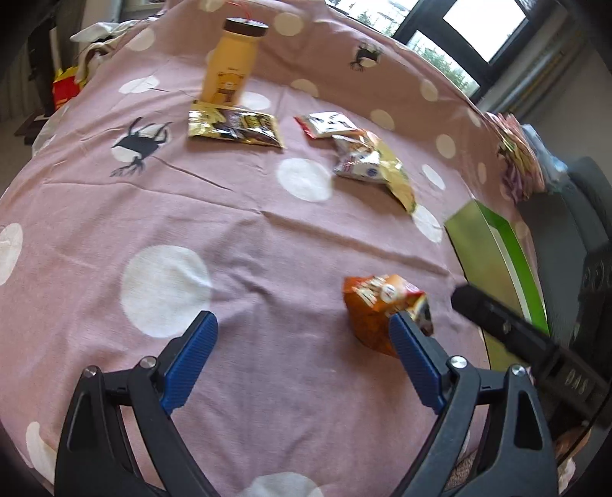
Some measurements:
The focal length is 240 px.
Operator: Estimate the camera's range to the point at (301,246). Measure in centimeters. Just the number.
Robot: 21
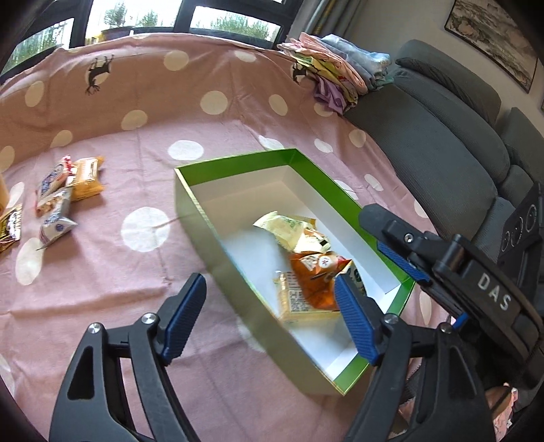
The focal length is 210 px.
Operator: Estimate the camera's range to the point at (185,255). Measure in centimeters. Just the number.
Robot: 23
